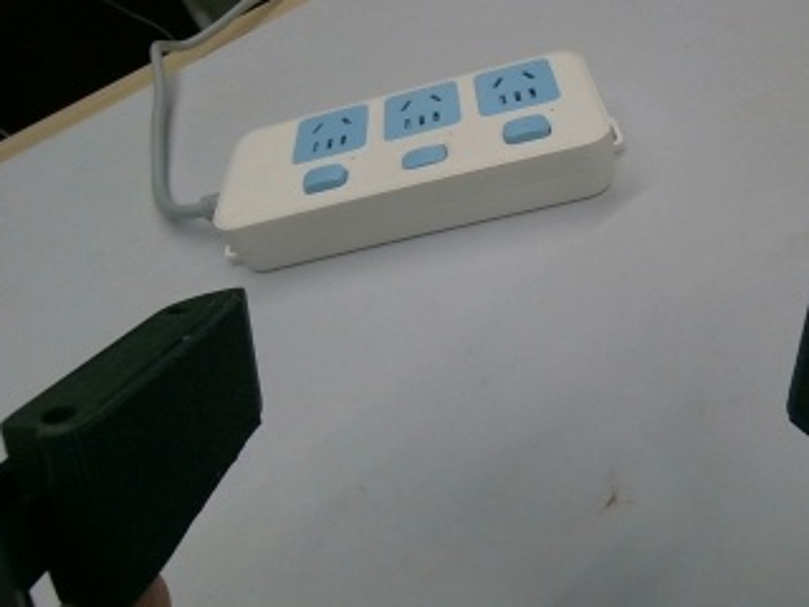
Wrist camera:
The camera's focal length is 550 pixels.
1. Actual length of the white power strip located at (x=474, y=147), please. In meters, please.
0.16
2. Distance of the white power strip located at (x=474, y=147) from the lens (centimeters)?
22
